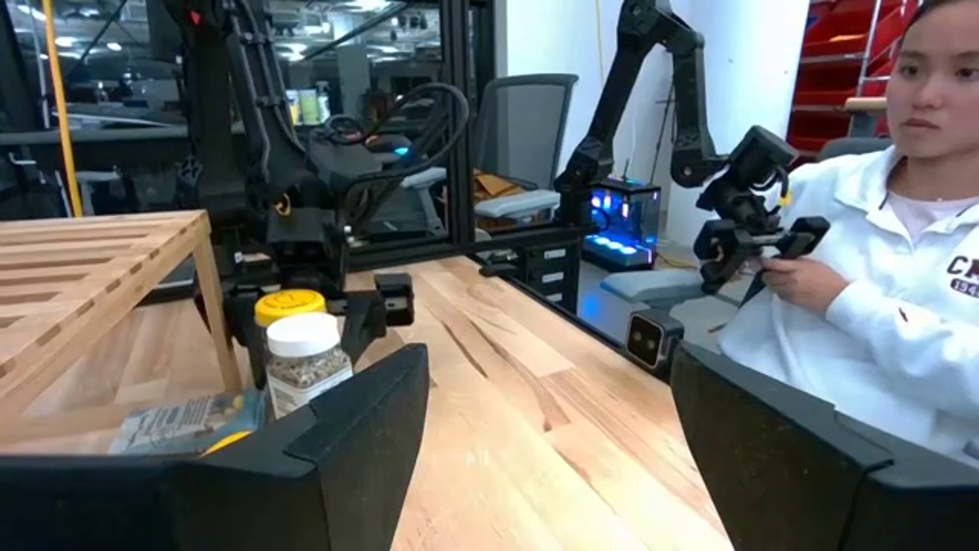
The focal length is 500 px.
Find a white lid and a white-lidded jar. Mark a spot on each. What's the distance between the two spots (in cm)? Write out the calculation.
White lid: at (303, 334), depth ≈ 31.4 cm
White-lidded jar: at (308, 366), depth ≈ 31.5 cm
Difference in the image plane ≈ 2.1 cm
Depth difference = 31.5 − 31.4 = 0.1 cm
Distance = √(difference in the image plane² + depth difference²) = √(2.1² + 0.1²) = 2.1 cm
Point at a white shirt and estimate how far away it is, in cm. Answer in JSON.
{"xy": [881, 357], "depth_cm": 48.9}
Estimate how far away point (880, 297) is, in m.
0.48
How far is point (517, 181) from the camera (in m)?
1.34
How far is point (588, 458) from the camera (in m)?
0.36
